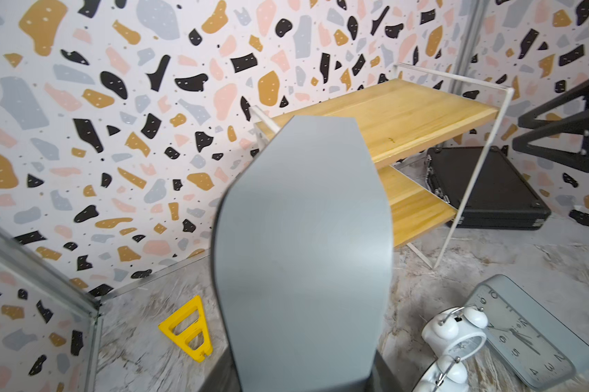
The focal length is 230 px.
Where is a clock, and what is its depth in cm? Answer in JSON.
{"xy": [537, 347], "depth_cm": 34.3}
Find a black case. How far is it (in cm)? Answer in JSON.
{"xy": [505, 205], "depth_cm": 55.8}
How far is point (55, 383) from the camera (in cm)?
45.7
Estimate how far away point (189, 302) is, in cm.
52.3
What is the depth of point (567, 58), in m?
0.53
